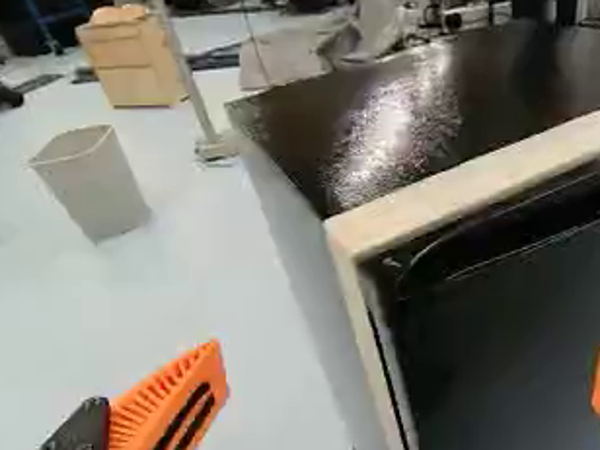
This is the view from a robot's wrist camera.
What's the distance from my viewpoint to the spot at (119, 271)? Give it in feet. Roughly 6.5 feet.
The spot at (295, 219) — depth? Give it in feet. 1.4 feet from the camera.
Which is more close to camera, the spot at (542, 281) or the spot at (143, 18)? The closer one is the spot at (542, 281).
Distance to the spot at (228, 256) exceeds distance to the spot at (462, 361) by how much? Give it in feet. Approximately 5.2 feet.
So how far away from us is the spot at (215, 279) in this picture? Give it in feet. I'd say 5.8 feet.
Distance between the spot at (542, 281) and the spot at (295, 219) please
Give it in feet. I'd say 0.7 feet.
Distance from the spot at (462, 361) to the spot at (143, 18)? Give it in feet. Somewhere around 11.4 feet.
